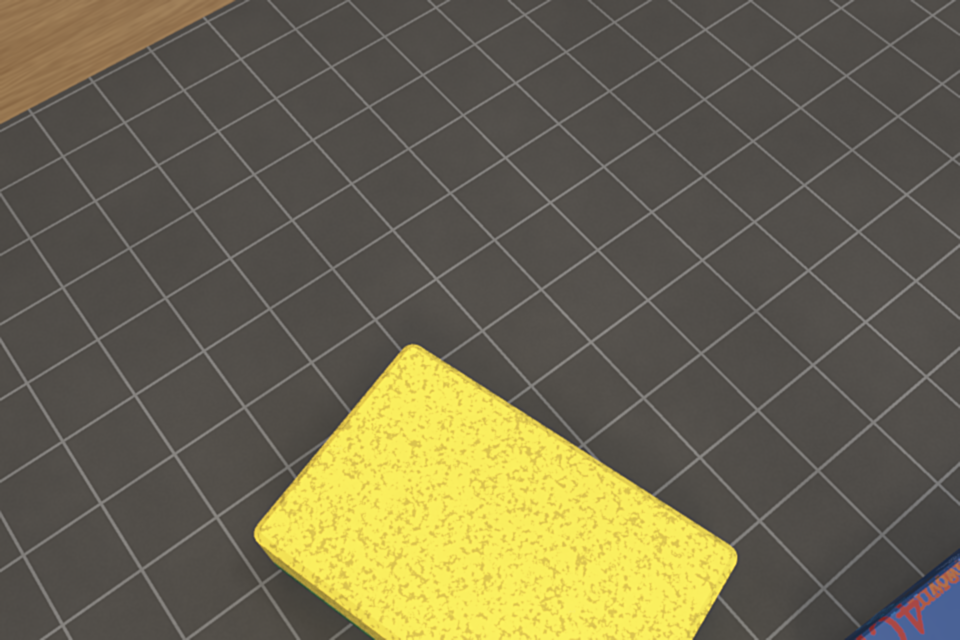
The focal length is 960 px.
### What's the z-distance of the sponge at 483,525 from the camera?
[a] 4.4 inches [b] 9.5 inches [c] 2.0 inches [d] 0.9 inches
b

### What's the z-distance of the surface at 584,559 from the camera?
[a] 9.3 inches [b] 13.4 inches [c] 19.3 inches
a

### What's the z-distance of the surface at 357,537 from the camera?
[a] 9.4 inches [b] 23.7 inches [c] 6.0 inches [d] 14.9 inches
a

